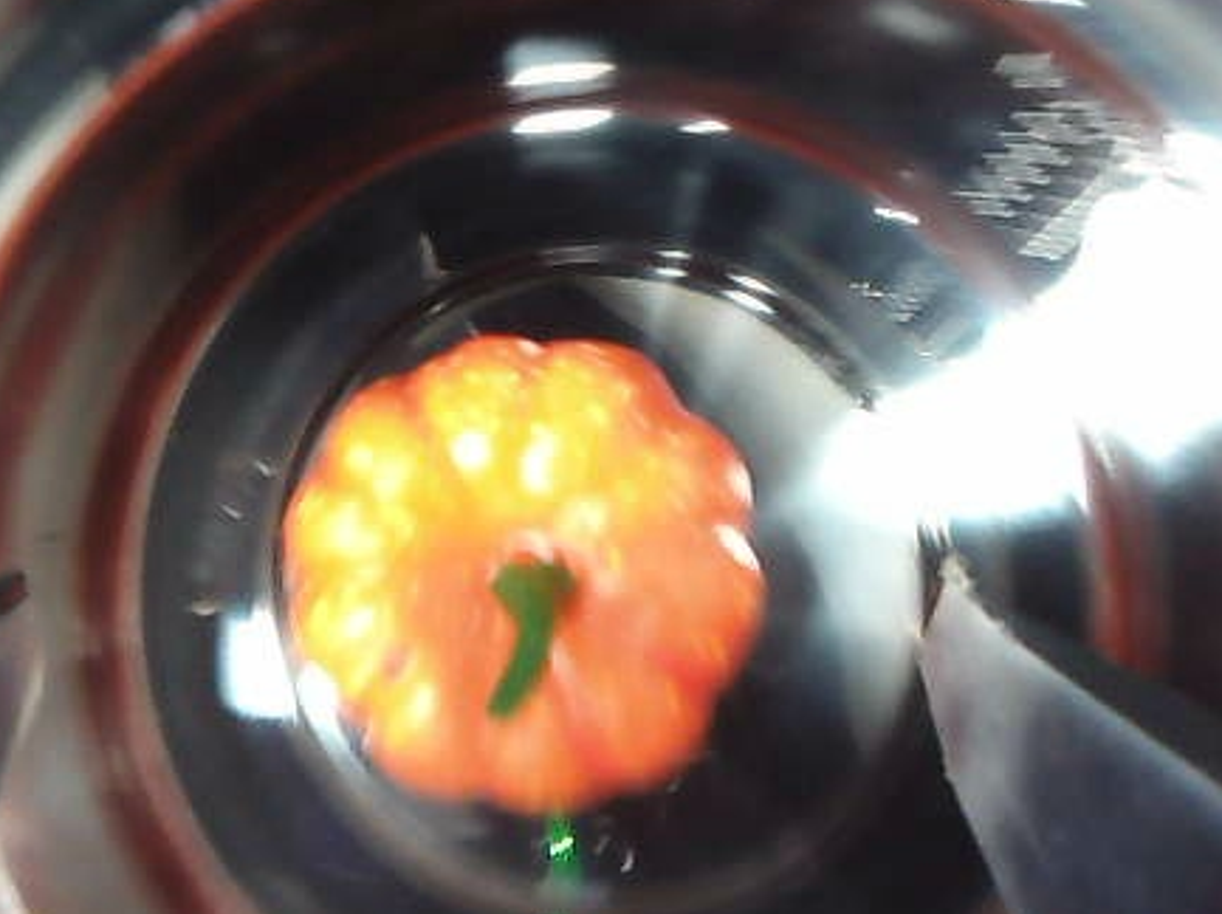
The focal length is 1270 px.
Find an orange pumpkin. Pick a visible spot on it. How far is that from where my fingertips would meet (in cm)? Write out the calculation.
Where the fingertips would meet: pixel (484, 608), depth ≈ 13.4 cm
Orange pumpkin: pixel (529, 585), depth ≈ 19.1 cm
Forward = object depth − fingertip depth = 19.1 − 13.4 = 5.7 cm
Right of the fingertips ≈ 0.7 cm
Down from the fingertips ≈ 0.7 cm
Total distance = √(forward² + right² + down²) = √(5.7² + 0.7² + 0.7²) = 5.8 cm
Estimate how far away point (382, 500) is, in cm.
20.1
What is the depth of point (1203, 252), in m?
0.197
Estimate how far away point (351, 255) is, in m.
0.256
